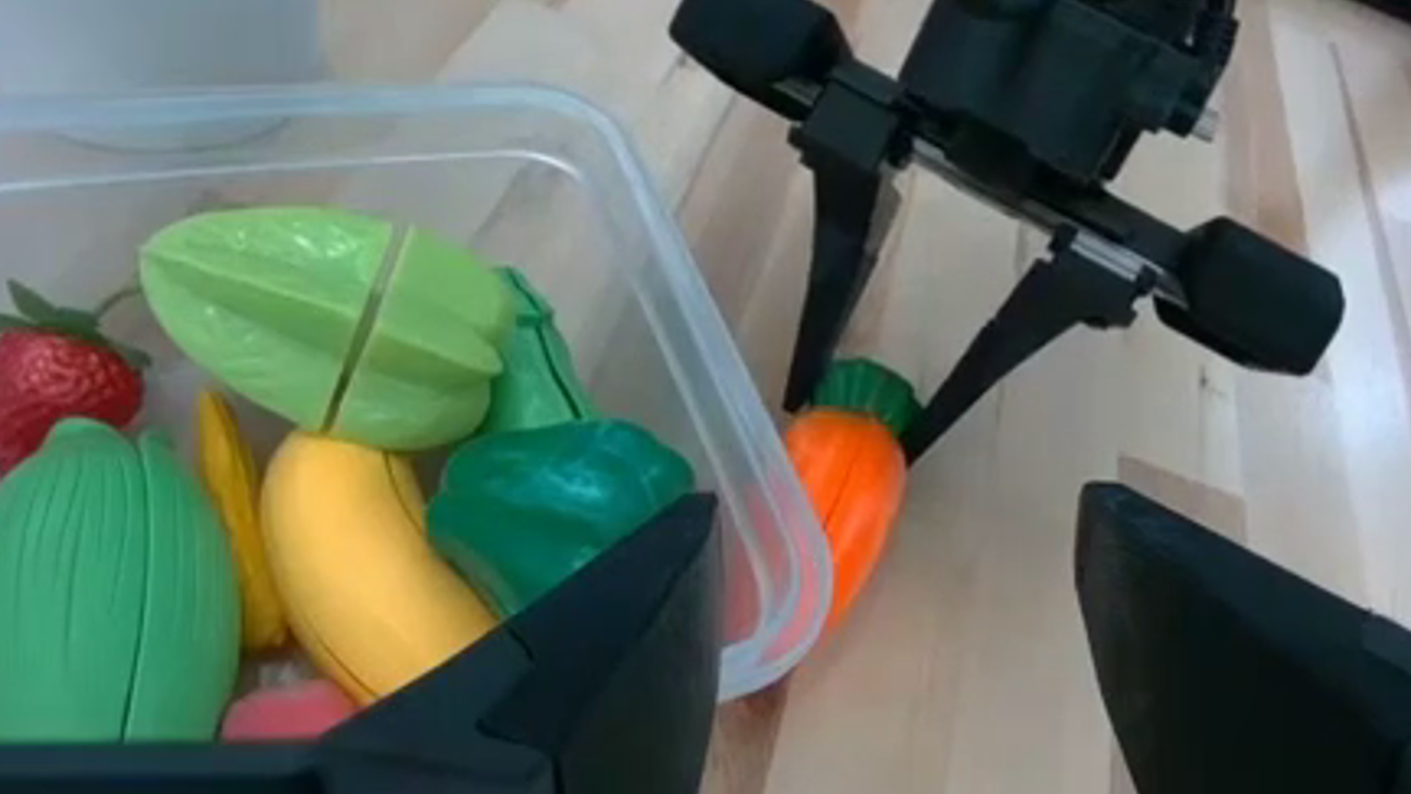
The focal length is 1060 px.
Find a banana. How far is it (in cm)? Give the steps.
Position in the image: (383, 612)
Opposite edges: (281, 597), (423, 517)
Apparent span = sqrt((423 - 281)^2 + (597 - 517)^2) = 163 px
Real span: about 3.2 cm
Depth = focal length * real span / apparent span = 1060 * 3.2 / 163 = 20.8 cm
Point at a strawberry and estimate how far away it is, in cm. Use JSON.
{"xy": [57, 374], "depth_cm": 22.5}
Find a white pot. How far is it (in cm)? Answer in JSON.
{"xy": [115, 1], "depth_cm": 27.4}
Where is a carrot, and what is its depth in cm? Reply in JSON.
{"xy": [847, 426], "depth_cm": 27.6}
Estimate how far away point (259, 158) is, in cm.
24.6
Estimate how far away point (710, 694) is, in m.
0.10
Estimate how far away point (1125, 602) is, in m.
0.09
